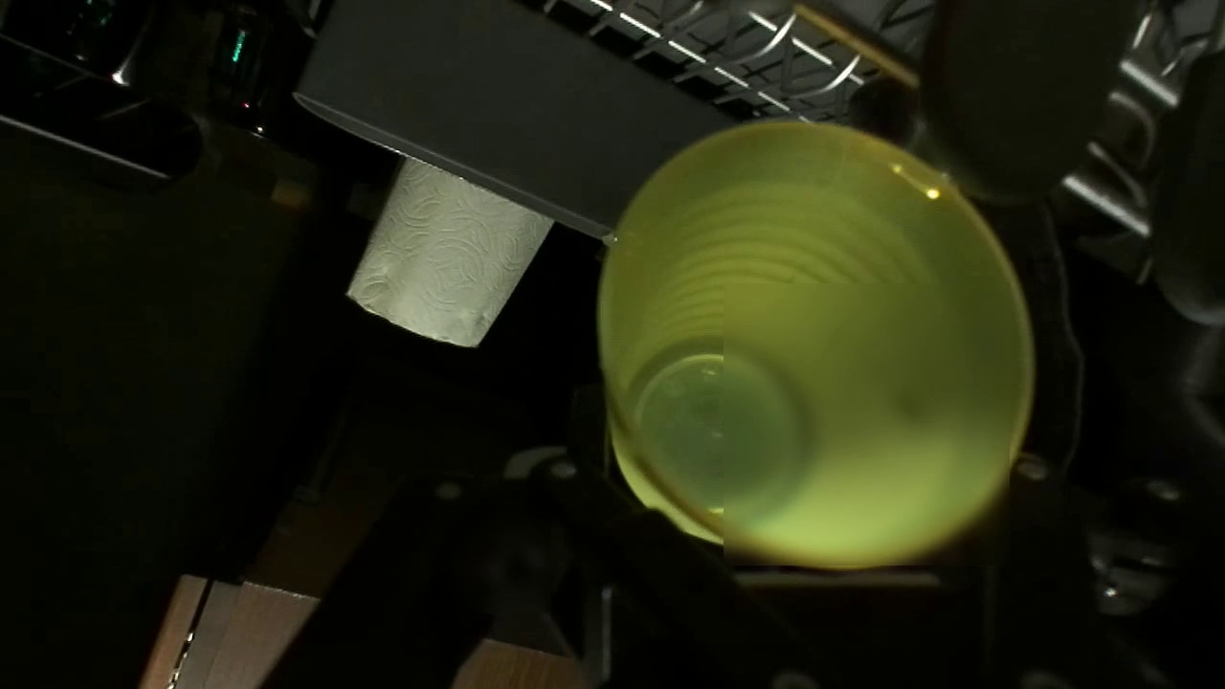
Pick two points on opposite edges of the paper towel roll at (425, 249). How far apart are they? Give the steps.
Real size: about 12.8 cm
Edges: (375, 227), (513, 289)
Size in the image = sqrt((513 - 375)^2 + (289 - 227)^2) = 151 px
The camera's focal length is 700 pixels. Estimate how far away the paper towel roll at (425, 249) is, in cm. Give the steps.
Depth = focal length * real size / size in the image = 700 * 12.8 / 151 = 59.3 cm
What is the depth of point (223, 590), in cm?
53.5
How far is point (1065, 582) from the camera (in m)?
0.087
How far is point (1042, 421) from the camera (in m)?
0.253
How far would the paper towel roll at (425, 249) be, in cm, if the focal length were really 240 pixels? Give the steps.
Depth = focal length * real size / size in the image = 240 * 12.8 / 151 = 20.3 cm
